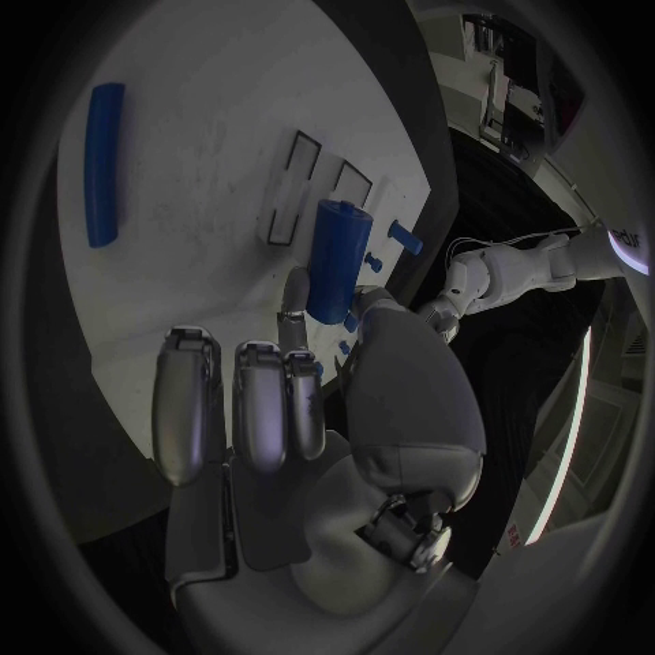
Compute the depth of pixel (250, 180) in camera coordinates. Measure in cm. 9.0 centimetres
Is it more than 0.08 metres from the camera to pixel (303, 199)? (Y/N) Y
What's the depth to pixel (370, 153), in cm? 13.4 centimetres
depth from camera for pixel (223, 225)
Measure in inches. 3.7 inches
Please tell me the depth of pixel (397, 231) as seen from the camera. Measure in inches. 8.1 inches
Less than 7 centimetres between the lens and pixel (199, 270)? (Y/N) N
